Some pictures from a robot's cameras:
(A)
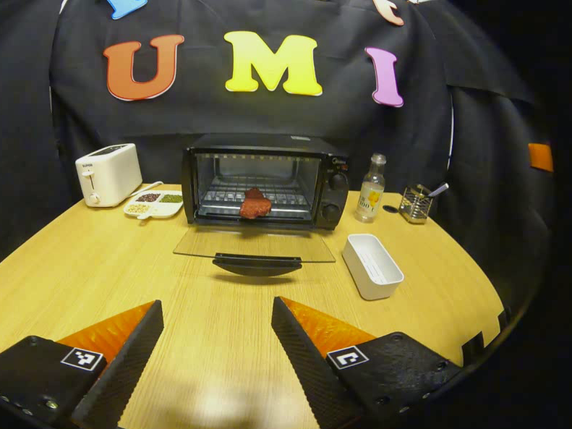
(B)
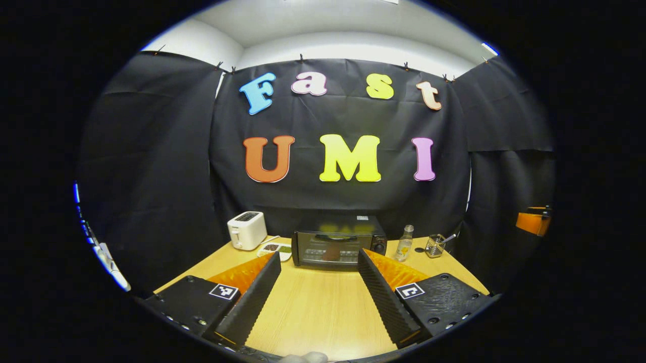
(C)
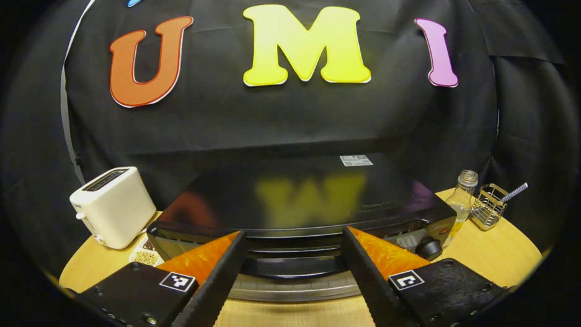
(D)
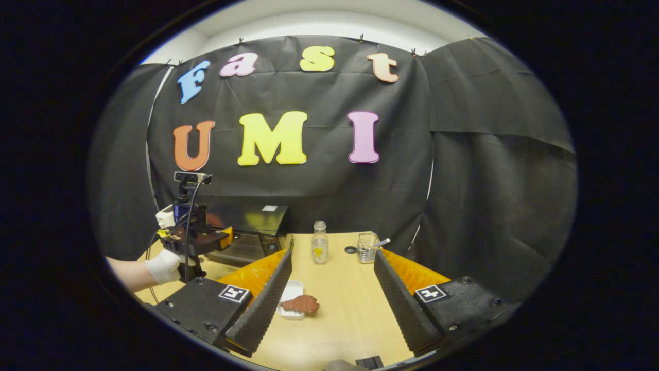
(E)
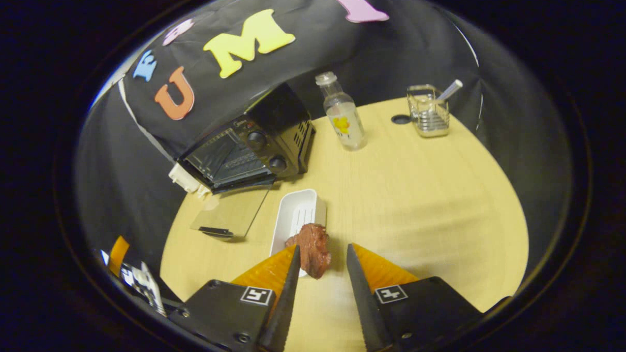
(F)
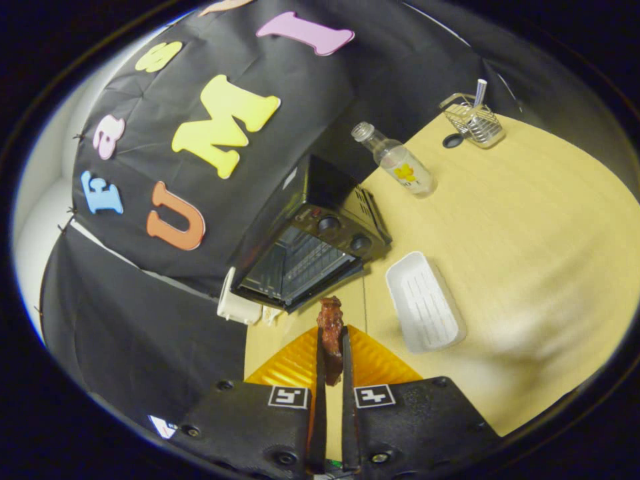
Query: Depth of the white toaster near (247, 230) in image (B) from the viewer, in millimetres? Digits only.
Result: 600
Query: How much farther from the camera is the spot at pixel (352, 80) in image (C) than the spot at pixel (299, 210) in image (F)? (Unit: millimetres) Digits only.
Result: 123
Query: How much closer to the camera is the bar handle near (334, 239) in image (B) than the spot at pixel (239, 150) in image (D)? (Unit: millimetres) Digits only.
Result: 204
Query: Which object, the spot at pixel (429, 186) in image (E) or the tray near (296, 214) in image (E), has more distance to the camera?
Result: tray near (296, 214) in image (E)
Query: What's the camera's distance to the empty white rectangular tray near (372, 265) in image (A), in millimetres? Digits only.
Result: 409
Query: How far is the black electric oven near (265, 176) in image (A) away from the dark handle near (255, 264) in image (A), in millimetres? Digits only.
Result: 386
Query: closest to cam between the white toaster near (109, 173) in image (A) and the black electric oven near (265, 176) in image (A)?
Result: white toaster
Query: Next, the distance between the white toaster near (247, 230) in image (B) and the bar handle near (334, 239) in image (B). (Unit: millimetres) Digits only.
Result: 369
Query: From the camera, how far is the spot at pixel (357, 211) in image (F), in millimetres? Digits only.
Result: 369
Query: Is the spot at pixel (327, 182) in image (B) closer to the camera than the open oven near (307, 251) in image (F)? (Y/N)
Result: N
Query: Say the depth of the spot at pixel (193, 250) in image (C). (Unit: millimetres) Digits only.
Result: 107
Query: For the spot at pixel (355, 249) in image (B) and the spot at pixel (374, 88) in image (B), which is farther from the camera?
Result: spot at pixel (374, 88) in image (B)
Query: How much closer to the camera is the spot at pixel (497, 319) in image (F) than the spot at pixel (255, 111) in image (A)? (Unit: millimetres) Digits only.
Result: 474
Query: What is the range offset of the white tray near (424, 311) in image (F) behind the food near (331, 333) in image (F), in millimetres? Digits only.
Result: 149
